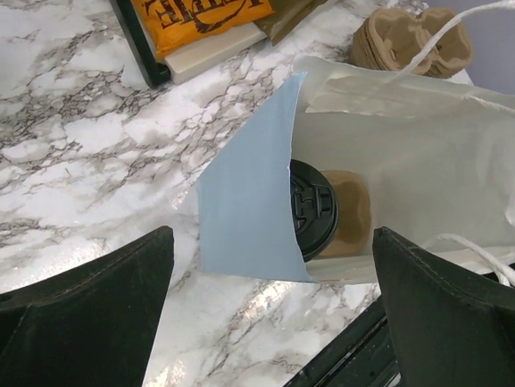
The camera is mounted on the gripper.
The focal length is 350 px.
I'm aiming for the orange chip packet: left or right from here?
Left
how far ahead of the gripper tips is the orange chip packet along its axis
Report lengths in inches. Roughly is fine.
13 in
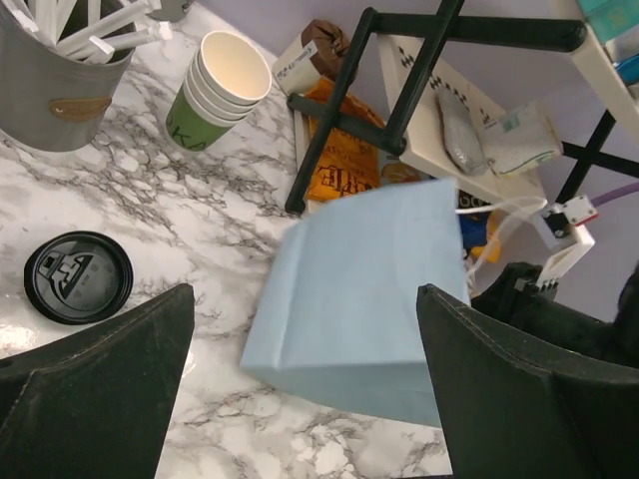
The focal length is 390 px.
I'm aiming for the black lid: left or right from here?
Left
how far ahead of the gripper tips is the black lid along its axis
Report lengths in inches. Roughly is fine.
6 in
